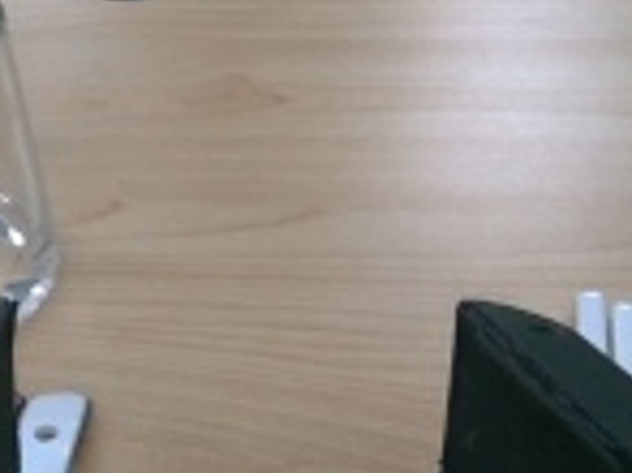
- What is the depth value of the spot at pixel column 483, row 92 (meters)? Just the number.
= 0.345
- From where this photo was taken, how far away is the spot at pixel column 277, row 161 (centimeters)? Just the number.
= 32.2
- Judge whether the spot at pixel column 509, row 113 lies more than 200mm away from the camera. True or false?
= True.
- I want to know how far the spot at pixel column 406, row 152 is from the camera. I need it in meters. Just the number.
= 0.321
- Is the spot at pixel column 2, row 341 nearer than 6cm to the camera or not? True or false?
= False.
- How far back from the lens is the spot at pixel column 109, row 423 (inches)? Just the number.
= 9.5
